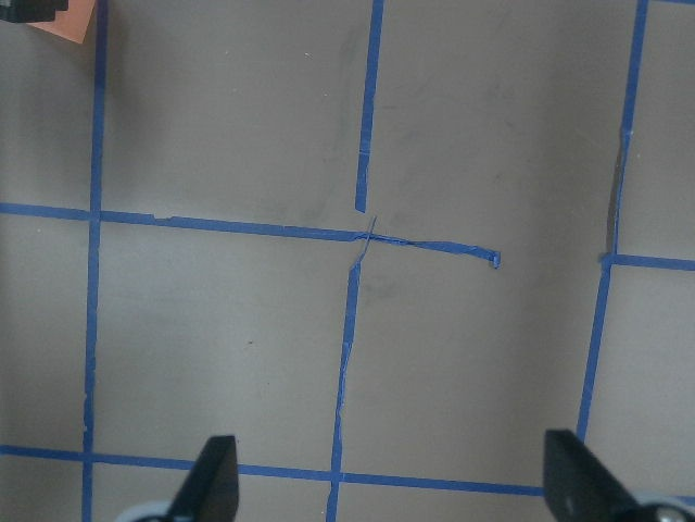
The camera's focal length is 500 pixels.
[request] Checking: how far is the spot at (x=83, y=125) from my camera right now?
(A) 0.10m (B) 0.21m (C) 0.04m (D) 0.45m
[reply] D
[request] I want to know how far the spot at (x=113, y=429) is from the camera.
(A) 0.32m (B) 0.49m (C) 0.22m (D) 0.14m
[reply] B
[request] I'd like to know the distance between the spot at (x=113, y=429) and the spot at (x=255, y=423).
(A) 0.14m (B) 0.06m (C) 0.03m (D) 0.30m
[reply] A
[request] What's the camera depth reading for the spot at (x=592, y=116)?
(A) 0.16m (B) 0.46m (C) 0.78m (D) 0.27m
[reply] B
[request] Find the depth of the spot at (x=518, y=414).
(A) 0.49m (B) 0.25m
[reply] A
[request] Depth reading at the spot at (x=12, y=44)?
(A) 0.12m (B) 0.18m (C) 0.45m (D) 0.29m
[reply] C
